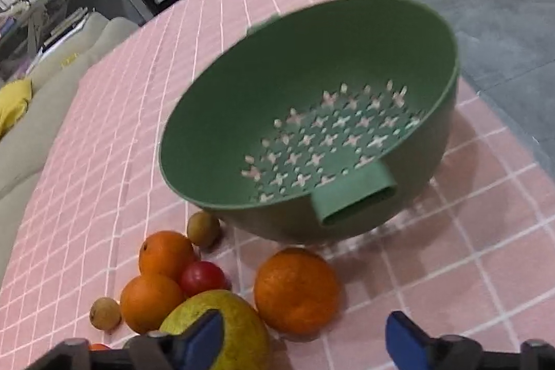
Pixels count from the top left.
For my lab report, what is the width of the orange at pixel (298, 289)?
1.8 inches
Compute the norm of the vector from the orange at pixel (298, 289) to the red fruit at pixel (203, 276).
3.2 inches
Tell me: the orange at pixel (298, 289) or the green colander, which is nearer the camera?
The orange
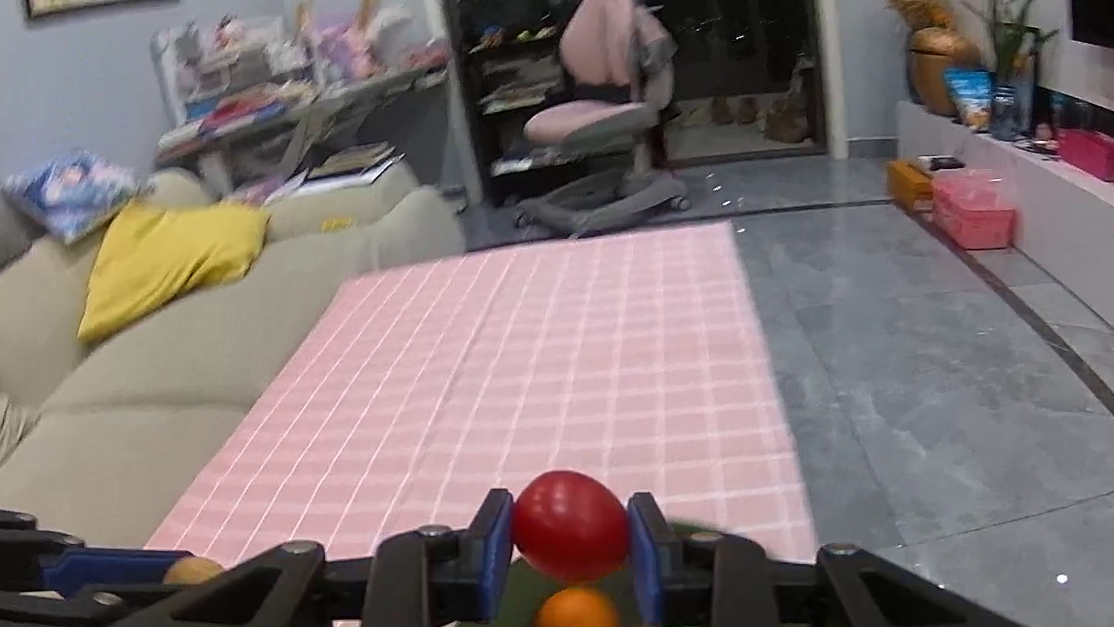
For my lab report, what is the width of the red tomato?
1.1 inches
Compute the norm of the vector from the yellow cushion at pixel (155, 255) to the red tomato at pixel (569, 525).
55.9 inches
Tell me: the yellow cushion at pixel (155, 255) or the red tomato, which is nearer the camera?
The red tomato
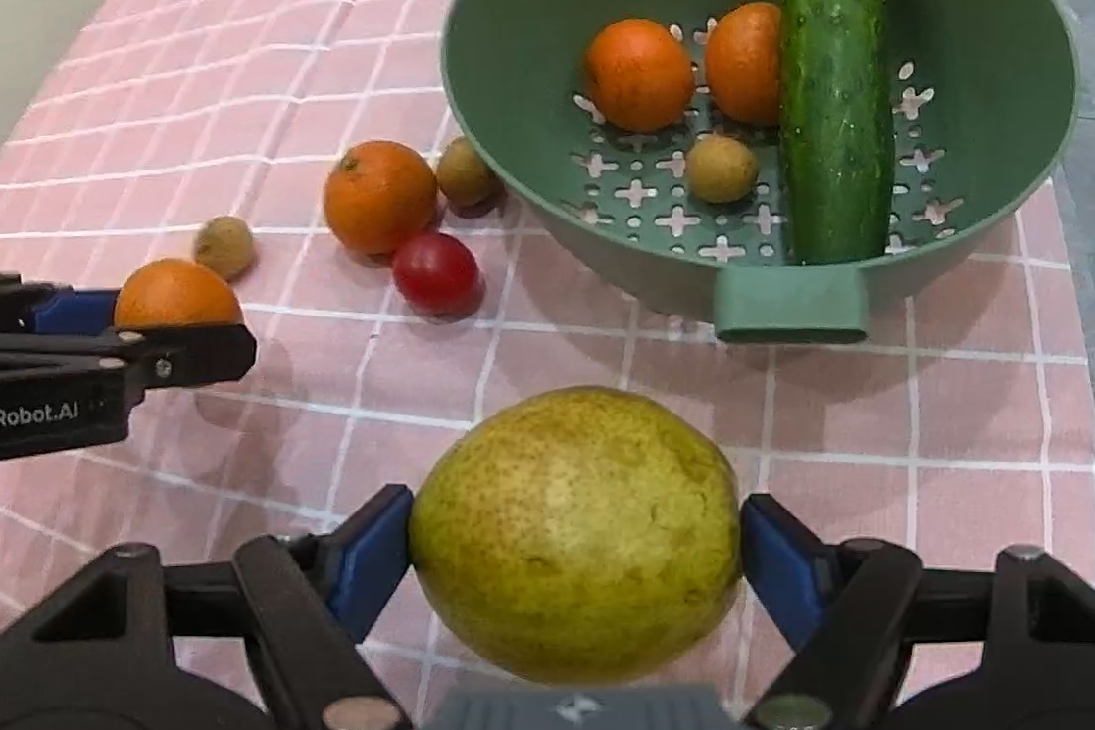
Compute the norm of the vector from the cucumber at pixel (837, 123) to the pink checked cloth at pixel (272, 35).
12.5 inches
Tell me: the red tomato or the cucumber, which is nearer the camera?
The cucumber
